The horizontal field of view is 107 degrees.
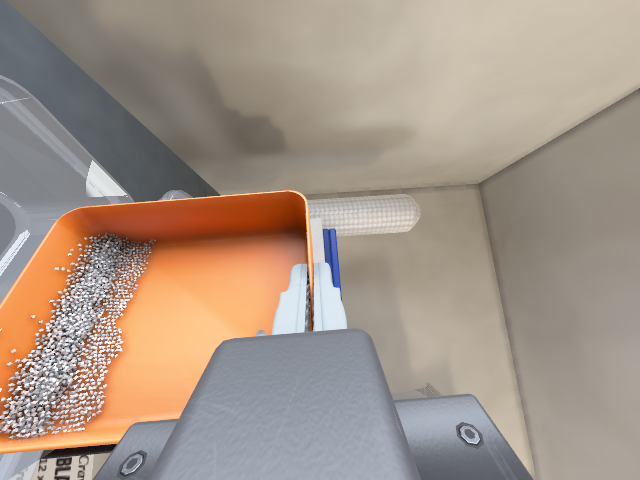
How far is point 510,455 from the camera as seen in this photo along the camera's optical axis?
0.04m

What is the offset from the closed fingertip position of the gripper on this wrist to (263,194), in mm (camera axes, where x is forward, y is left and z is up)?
(9, 36, 58)

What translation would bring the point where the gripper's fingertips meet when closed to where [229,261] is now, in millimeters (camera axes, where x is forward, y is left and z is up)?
(32, 70, 6)

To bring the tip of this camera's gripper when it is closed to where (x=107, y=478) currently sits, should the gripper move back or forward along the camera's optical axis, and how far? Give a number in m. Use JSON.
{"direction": "back", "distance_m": 0.122}

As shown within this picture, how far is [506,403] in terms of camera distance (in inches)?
55.57

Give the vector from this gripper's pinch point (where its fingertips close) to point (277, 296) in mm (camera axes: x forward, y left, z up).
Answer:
(14, 27, -19)

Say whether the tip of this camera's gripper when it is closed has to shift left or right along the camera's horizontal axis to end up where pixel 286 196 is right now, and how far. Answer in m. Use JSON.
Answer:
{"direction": "left", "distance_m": 0.019}

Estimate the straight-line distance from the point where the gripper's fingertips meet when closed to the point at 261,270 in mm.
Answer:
50

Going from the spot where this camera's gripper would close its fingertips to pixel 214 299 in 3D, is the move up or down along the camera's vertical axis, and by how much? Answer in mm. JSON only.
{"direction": "down", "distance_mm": 22}

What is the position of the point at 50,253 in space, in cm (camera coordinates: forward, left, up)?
(16.2, 18.4, -0.9)

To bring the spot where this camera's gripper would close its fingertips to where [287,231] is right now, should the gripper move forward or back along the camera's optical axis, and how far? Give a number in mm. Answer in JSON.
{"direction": "forward", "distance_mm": 45}

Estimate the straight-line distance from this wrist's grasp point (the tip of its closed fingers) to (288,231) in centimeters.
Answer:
5.9

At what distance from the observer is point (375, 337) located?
1459 millimetres

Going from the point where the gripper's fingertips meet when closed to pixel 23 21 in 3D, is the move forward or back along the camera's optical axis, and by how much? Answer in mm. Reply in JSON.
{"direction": "forward", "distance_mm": 88}

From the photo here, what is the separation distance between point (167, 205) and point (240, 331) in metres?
0.11

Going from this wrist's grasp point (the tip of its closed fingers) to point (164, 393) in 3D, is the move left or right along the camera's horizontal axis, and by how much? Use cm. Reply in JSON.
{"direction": "left", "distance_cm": 9.2}

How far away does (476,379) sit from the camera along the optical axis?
143.0 centimetres

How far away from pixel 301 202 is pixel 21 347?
193 mm

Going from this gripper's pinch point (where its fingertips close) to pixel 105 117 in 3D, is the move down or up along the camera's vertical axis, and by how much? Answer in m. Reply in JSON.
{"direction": "up", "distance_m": 0.206}

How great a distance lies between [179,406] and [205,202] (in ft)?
0.44
